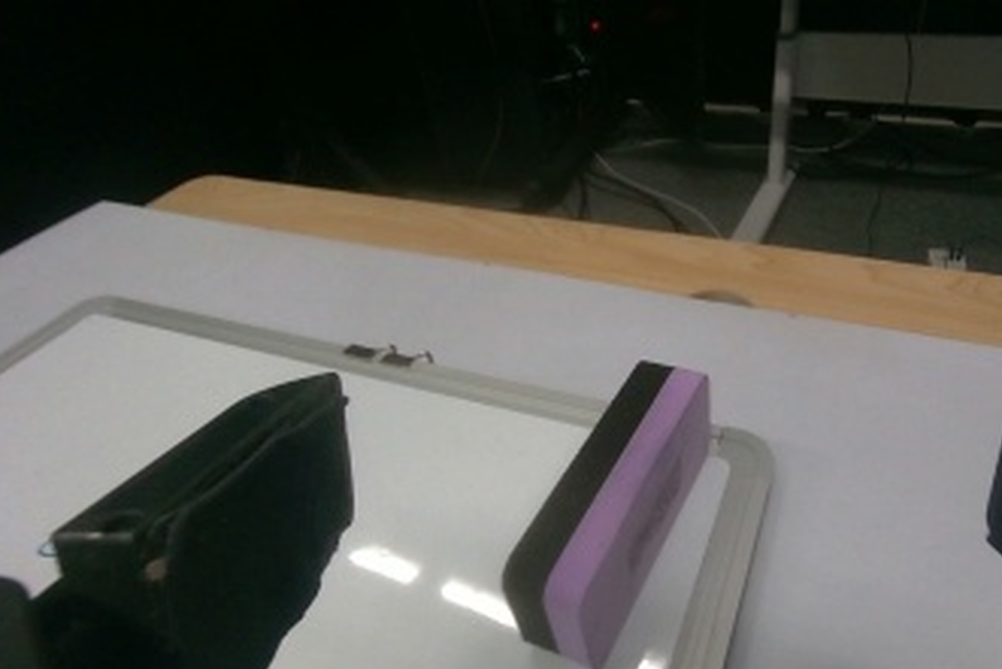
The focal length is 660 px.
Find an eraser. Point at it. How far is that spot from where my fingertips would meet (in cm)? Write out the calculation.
Where the fingertips would meet: pixel (653, 401), depth ≈ 11.2 cm
Eraser: pixel (616, 516), depth ≈ 21.0 cm
Forward = object depth - fingertip depth = 21.0 - 11.2 = 9.8 cm
Right of the fingertips ≈ -0.4 cm
Down from the fingertips ≈ 4.2 cm
Distance = √(forward² + right² + down²) = √(9.8² + (-0.4)² + 4.2²) = 10.7 cm
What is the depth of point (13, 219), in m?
0.868
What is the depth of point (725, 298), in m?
0.412
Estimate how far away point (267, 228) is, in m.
0.510
